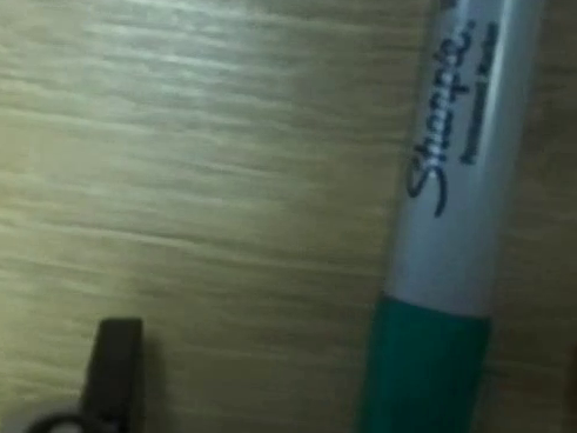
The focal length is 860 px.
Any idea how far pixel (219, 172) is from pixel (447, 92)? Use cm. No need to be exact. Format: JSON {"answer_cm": 5}
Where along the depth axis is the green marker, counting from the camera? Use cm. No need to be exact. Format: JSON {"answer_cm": 15}
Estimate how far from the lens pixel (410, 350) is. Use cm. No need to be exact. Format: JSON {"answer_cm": 15}
